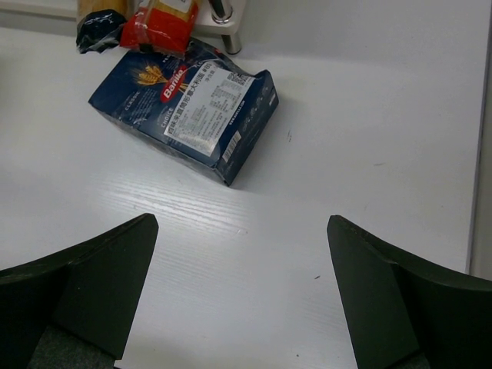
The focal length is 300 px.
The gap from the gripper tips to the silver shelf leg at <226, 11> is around 12.6 inches.
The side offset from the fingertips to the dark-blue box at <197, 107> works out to 2.3 inches to the left.
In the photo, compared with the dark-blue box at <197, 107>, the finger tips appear lower.
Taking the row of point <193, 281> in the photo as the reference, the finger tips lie above it.
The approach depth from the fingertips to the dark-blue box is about 8.0 inches.
